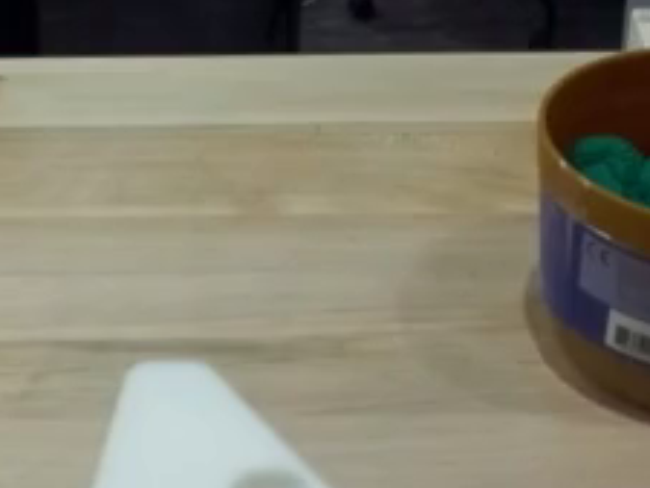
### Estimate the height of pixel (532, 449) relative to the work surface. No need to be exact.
about 0 mm

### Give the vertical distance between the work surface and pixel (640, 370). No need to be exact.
about 27 mm

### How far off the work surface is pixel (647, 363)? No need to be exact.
about 33 mm

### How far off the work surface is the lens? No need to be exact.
about 292 mm

